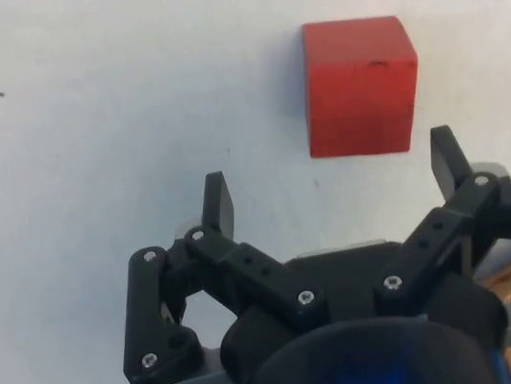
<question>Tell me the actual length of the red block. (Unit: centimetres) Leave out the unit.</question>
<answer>6.9</answer>
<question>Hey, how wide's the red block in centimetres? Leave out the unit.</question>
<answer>4.8</answer>
